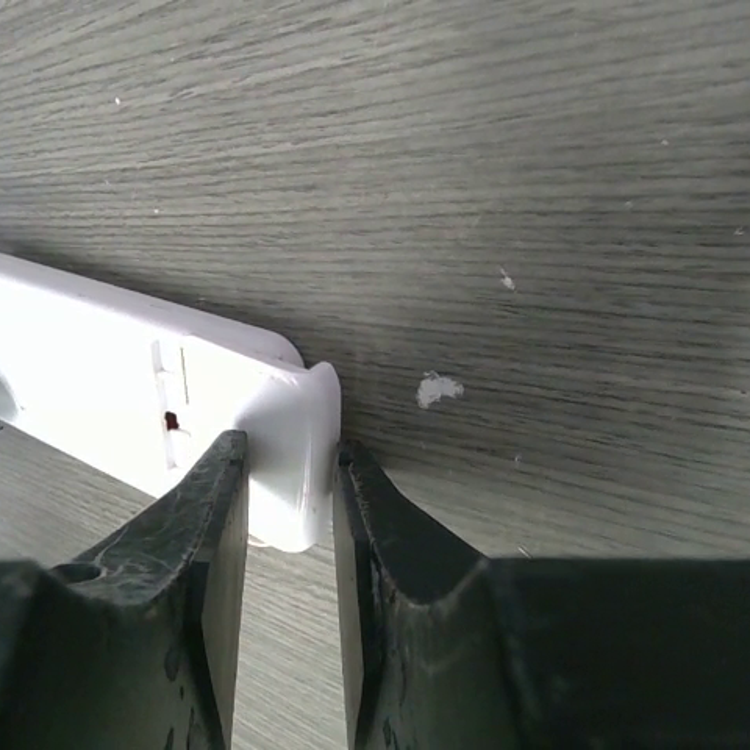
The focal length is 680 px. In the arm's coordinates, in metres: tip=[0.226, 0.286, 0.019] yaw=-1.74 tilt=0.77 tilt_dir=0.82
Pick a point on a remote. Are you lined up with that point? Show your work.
Remote: at (110, 377)
Going straight down, the gripper lands at: (291, 453)
Error right in the picture ≈ -0.052 m
Error up in the picture ≈ 0.004 m
Picture right, in the arm's axes = (cos(yaw), sin(yaw)) = (cos(-1.74), sin(-1.74)) = (-0.168, -0.986)
Picture up, in the arm's axes = (-sin(yaw), cos(yaw)) = (0.986, -0.168)
Move = error right · picture right + error up · picture up = -0.052 · (-0.168, -0.986) + 0.004 · (0.986, -0.168) = (0.013, 0.051) m
New position = tip + move = (0.226, 0.286) + (0.013, 0.051) = (0.239, 0.337) m
Distance to move = √(0.013² + 0.051²) = 0.053 m
Lined up (within 0.02 m)? 0.053 ≥ 0.02, so no
